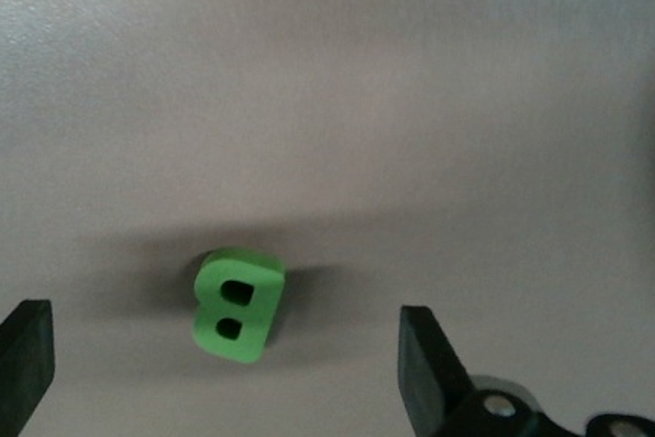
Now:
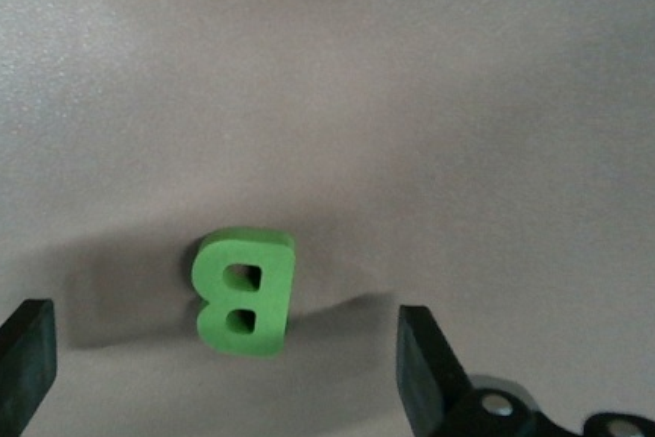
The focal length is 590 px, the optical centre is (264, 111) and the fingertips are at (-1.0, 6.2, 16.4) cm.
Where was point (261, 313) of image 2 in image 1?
[247, 324]
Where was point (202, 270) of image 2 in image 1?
[203, 281]
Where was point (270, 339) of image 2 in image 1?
[252, 346]
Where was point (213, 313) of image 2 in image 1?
[206, 318]
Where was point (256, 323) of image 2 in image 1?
[241, 332]
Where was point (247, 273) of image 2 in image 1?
[241, 290]
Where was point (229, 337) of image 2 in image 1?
[217, 340]
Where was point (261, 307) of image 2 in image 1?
[248, 319]
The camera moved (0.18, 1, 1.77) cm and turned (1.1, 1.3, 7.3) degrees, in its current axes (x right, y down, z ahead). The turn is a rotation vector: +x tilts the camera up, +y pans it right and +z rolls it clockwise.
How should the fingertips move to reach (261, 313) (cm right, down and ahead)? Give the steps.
In image 1: (247, 324)
Lens distortion: small, but the parallax is too slight for a reliable depth
Estimated depth ≈ 14.8 cm
Right of the camera = (x - centre x) · depth / focal length = (261 - 264) · 14.8 / 590 = -0.1 cm
Down from the camera = (y - centre y) · depth / focal length = (313 - 111) · 14.8 / 590 = 5.1 cm
From the fingertips = (right, down, depth) - fingertips = (-0.1, 5.1, 14.8) - (-1.0, 6.2, 16.4) = (0.9, -1.1, -1.6) cm
Is that point where the fingertips would close? maybe
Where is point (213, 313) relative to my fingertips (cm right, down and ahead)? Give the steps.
In image 1: (206, 318)
Lens distortion: small, but the parallax is too slight for a reliable depth
Estimated depth ≈ 14.8 cm
Right of the camera = (x - centre x) · depth / focal length = (213 - 264) · 14.8 / 590 = -1.3 cm
Down from the camera = (y - centre y) · depth / focal length = (313 - 111) · 14.8 / 590 = 5.1 cm
From the fingertips = (right, down, depth) - fingertips = (-1.3, 5.1, 14.8) - (-1.0, 6.2, 16.4) = (-0.3, -1.1, -1.6) cm
Is that point where the fingertips would close? maybe
